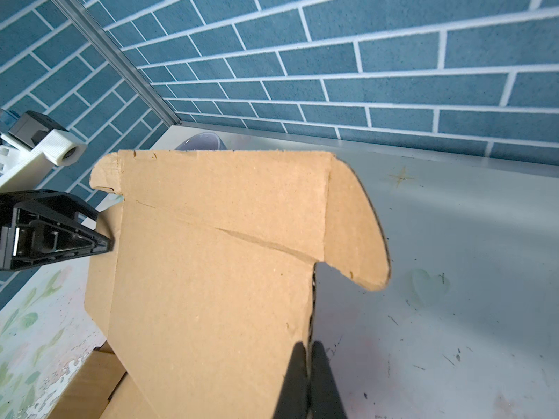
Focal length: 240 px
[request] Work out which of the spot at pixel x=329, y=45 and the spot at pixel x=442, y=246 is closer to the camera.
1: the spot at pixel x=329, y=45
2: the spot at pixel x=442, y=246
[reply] 2
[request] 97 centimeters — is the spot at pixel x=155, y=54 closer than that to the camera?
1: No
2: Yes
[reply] 2
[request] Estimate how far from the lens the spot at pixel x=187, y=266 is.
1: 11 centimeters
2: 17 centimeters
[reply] 2
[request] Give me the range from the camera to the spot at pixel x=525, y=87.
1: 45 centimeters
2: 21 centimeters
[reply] 2
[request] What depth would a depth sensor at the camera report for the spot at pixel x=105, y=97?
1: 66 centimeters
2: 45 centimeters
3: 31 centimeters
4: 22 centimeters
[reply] 1
